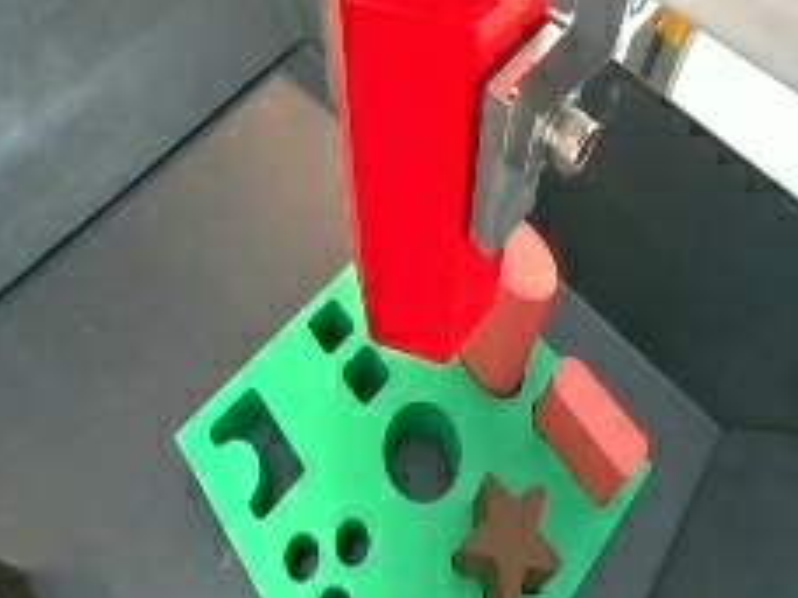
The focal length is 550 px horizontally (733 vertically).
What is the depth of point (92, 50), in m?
0.496
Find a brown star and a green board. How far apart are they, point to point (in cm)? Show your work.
Brown star: pixel (509, 550), depth ≈ 29.5 cm
Green board: pixel (341, 554), depth ≈ 36.7 cm
Difference across the image ≈ 10.4 cm
Depth difference = 36.7 − 29.5 = 7.2 cm
Distance = √(difference across the image² + depth difference²) = √(10.4² + 7.2²) = 12.6 cm
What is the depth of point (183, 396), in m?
0.432
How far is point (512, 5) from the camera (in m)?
0.113
